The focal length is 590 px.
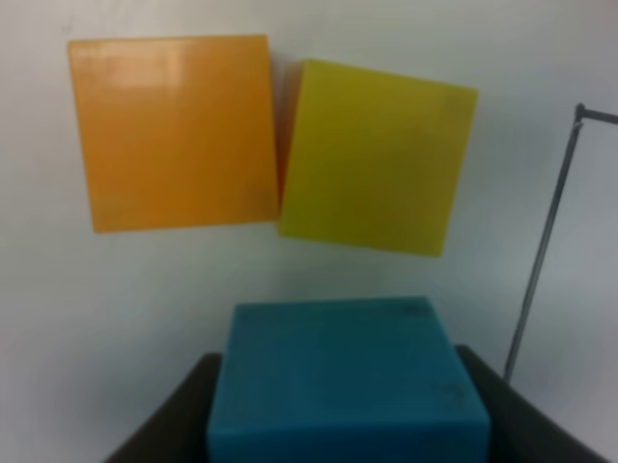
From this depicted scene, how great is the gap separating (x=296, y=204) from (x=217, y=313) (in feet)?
0.188

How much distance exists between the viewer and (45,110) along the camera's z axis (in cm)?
15.4

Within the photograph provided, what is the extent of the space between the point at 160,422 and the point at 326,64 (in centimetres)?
8.0

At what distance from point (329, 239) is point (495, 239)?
7.1cm

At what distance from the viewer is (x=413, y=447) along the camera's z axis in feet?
0.321

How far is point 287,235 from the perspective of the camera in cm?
13.7

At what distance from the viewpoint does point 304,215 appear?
0.446 ft

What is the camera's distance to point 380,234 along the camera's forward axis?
0.141 metres

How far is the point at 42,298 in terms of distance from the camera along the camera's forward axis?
167 millimetres

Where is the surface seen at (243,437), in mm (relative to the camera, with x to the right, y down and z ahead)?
(-11, 33, 94)

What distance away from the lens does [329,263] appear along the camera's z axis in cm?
17.8

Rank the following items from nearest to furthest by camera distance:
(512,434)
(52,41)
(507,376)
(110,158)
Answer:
(512,434) < (110,158) < (52,41) < (507,376)

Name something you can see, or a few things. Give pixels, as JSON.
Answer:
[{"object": "blue cube", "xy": [347, 377]}]

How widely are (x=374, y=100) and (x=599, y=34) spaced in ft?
0.282

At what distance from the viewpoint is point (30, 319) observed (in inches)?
6.60

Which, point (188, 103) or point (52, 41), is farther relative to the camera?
point (52, 41)

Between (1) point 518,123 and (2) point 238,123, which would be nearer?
(2) point 238,123

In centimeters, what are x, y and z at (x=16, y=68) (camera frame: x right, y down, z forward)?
(-7.4, -4.1, 15.0)
